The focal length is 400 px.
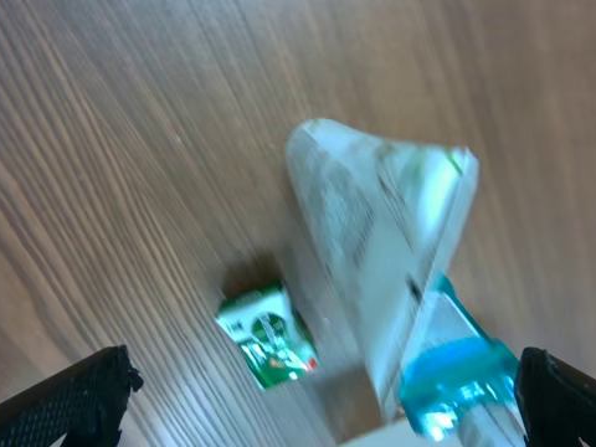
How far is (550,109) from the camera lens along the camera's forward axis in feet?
0.996

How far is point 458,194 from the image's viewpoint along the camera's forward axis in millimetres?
98

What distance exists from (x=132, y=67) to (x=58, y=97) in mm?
52

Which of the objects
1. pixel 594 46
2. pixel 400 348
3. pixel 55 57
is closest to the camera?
pixel 400 348

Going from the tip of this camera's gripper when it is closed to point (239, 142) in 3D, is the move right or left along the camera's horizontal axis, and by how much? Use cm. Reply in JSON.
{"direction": "left", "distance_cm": 4.8}

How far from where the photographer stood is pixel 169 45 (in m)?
0.269

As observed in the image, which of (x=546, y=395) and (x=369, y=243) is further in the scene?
(x=369, y=243)

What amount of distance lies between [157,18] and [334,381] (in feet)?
1.081

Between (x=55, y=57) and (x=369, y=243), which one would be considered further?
(x=55, y=57)

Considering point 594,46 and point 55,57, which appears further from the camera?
point 594,46

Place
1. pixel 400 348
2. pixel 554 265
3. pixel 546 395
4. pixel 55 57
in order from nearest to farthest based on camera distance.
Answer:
pixel 546 395
pixel 400 348
pixel 55 57
pixel 554 265

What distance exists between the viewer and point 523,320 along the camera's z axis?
375 mm

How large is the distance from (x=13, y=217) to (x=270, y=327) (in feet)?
0.661

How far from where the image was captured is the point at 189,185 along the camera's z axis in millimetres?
302

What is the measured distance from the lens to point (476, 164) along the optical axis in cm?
31.4

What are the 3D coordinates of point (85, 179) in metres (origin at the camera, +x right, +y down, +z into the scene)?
(-0.150, -0.031, 0.295)

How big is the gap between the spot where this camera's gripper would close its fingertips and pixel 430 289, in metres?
0.034

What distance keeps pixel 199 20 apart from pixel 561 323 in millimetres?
416

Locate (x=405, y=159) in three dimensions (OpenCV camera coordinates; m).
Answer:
(0.032, -0.019, 0.117)

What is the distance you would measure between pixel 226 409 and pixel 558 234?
34.4 cm

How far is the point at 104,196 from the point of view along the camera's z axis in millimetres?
300

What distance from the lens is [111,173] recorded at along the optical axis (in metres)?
0.295

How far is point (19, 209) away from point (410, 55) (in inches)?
11.80

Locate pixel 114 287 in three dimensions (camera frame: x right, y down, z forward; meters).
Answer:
(-0.144, 0.050, 0.327)

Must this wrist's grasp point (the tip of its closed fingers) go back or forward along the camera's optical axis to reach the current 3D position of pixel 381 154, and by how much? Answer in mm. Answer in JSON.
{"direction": "forward", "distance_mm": 39}

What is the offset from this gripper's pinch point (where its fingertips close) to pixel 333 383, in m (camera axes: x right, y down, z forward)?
(0.028, 0.118, 0.285)

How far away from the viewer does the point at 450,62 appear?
286mm
